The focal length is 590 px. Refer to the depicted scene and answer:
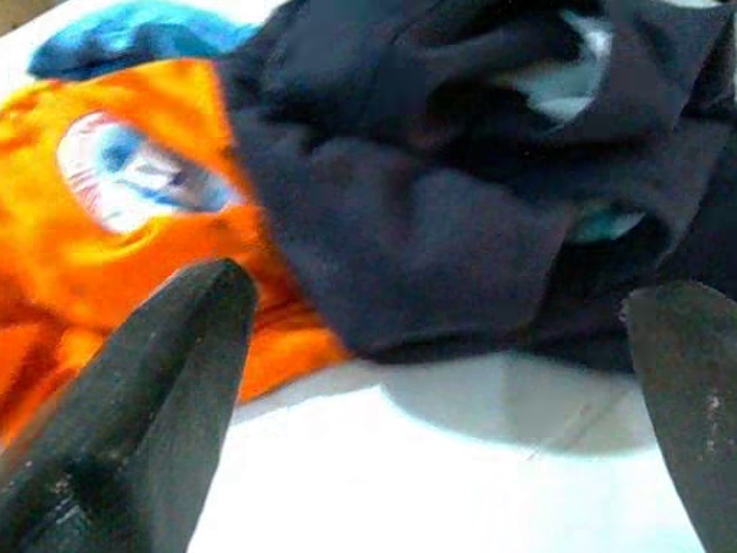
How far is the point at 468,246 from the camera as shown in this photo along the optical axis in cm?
15.3

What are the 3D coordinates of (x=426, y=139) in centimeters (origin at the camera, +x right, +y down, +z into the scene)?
(1.6, -3.8, 16.5)

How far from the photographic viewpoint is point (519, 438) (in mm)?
174

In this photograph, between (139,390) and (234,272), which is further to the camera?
(234,272)

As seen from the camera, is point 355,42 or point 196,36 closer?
point 355,42

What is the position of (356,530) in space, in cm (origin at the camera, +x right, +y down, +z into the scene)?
(-0.3, 6.5, 15.2)

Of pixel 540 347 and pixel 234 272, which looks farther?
pixel 540 347

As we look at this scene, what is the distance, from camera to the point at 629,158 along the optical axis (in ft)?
0.58

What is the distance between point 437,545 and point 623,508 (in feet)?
0.17

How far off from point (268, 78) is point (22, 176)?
95 millimetres

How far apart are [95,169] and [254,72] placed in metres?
0.06

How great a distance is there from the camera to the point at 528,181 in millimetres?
170

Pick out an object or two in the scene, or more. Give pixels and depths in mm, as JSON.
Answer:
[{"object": "dark navy garment", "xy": [496, 218], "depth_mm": 153}]

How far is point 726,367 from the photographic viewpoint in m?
0.07

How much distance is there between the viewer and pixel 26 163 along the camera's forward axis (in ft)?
0.68

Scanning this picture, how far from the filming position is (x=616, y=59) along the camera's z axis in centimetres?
16.6

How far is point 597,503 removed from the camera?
0.518 ft

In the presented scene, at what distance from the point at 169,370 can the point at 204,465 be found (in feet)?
0.06
